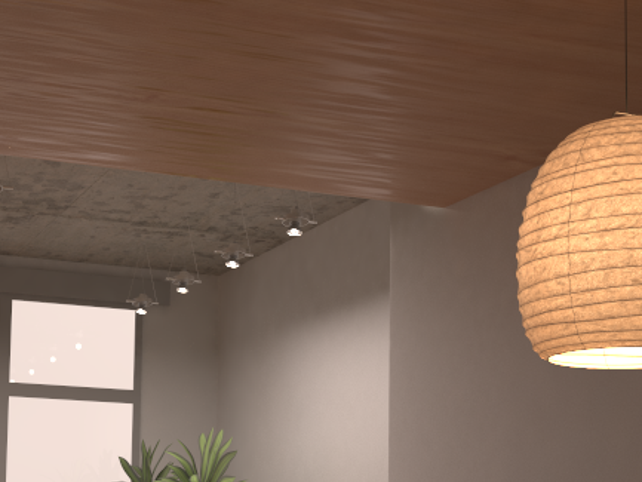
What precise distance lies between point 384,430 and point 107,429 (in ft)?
8.98

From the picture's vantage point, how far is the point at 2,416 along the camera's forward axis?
29.3 feet

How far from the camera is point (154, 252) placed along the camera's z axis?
9.12 m

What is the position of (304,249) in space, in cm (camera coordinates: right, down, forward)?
(-11, 6, 852)

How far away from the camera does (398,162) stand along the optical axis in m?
4.92

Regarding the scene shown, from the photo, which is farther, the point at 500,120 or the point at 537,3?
the point at 500,120

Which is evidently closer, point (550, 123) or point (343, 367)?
point (550, 123)

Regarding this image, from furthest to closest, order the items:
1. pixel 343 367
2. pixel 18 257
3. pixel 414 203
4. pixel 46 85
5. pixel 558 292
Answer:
pixel 18 257 → pixel 343 367 → pixel 414 203 → pixel 46 85 → pixel 558 292

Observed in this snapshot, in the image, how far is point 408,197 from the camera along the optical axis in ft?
17.7

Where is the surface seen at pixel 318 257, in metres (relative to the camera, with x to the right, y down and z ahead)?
(-0.02, 0.11, 8.32)

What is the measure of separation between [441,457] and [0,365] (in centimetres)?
456

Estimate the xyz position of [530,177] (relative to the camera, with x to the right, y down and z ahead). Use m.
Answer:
(0.76, -0.22, 5.02)

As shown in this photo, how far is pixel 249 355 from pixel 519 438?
177 inches

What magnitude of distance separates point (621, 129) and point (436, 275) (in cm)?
305

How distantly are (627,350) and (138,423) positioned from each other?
6974 mm

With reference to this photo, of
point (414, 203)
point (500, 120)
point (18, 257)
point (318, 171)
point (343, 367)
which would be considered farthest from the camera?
point (18, 257)

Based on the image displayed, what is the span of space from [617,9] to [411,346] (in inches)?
91.8

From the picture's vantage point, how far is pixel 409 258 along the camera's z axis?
5.76m

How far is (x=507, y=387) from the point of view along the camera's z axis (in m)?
4.97

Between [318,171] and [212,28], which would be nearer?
[212,28]

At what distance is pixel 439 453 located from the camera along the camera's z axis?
5.35 m

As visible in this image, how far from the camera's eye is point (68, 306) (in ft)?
30.5

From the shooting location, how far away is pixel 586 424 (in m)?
4.52
